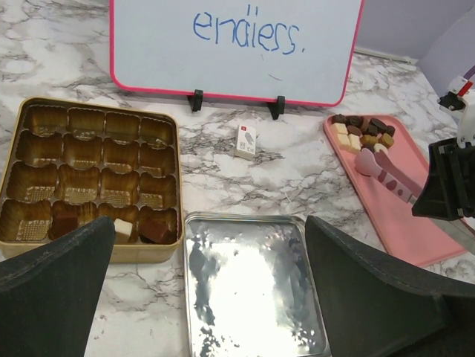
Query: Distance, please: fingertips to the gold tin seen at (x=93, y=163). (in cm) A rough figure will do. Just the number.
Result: 29
